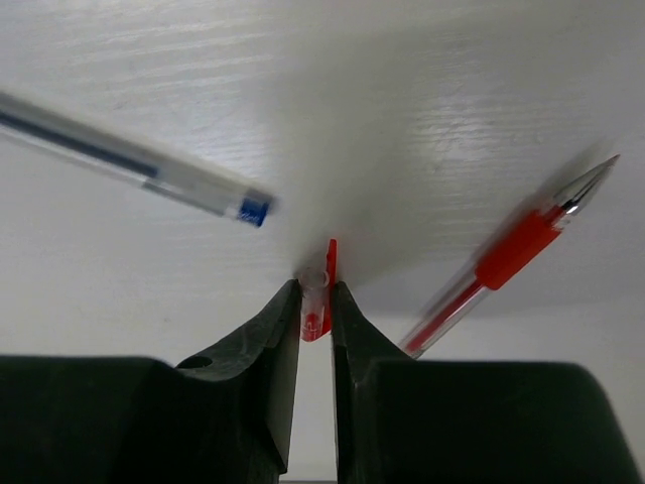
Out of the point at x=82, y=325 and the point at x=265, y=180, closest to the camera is the point at x=265, y=180.
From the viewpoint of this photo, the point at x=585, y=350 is 0.171 meters away.
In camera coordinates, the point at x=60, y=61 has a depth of 0.099 meters.
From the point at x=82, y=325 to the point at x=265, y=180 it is 0.118 meters.
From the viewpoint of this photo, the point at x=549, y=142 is 0.109 meters away.
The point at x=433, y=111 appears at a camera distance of 0.104 meters.
